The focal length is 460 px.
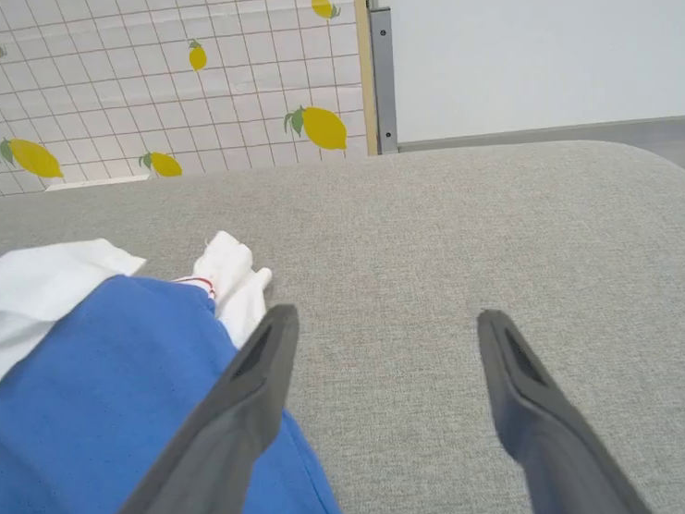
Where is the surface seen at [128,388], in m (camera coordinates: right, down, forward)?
(-0.094, 0.058, 0.204)

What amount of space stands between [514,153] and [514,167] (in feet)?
0.116

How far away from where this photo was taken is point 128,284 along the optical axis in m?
0.234

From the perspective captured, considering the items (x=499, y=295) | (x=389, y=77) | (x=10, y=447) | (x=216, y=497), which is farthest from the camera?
(x=389, y=77)

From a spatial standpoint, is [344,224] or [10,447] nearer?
[10,447]

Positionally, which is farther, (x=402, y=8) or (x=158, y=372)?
(x=402, y=8)

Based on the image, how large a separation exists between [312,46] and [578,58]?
0.622 m

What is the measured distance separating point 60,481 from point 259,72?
811 millimetres

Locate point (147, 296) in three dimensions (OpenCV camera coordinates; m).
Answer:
(-0.097, 0.020, 0.232)

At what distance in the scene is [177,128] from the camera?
928 millimetres

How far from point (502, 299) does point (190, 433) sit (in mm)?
221

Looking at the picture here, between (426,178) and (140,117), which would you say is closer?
(426,178)

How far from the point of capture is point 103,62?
2.792 ft

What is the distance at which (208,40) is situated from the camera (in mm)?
831

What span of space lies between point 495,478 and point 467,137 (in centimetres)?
106.6

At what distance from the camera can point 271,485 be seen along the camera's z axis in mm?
174

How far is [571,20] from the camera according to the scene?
3.189 ft

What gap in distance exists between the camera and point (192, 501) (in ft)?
0.204

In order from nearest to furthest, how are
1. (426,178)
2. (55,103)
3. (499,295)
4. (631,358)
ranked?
(631,358)
(499,295)
(426,178)
(55,103)

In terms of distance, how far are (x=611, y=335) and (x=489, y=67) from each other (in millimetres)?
951

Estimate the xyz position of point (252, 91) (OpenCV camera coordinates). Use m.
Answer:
(-0.167, -0.313, 0.885)

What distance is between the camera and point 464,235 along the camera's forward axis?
31.4 centimetres

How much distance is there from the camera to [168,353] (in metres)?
0.216
